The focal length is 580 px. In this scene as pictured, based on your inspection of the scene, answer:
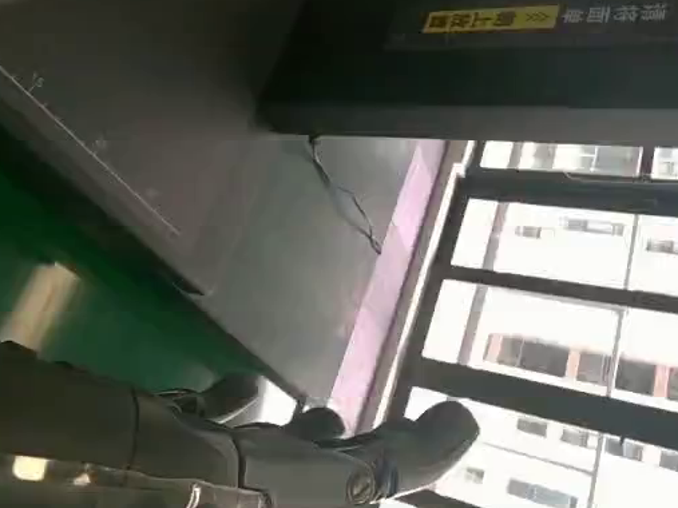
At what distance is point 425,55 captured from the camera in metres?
0.40

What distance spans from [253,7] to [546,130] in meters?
0.22

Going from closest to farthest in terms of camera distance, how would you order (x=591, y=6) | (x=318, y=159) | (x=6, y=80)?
(x=6, y=80) → (x=591, y=6) → (x=318, y=159)

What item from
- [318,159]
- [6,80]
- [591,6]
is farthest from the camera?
[318,159]

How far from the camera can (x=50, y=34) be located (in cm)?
27.9

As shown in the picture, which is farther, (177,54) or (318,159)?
(318,159)

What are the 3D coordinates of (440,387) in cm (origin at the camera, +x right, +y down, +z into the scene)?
(37.1, 49.0, 212.1)

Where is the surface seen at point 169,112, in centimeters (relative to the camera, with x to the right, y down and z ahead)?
(-10.6, -8.7, 35.9)

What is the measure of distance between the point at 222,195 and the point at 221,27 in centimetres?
11.4

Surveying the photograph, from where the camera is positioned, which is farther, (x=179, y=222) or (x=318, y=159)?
(x=318, y=159)

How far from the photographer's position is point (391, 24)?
16.84 inches

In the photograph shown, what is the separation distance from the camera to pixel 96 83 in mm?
307

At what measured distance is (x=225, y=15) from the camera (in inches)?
15.39

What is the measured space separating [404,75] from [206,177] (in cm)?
15.3

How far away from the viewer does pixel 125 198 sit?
0.34 m

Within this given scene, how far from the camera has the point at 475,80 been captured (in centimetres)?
37.9

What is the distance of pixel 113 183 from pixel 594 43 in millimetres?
299

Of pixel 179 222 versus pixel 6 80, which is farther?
pixel 179 222

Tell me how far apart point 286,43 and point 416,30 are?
106mm

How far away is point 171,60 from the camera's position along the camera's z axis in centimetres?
35.3

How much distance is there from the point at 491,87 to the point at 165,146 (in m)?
0.21

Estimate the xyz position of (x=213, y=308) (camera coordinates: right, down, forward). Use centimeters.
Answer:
(-9.9, 4.3, 45.2)

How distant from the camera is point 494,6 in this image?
0.40 meters
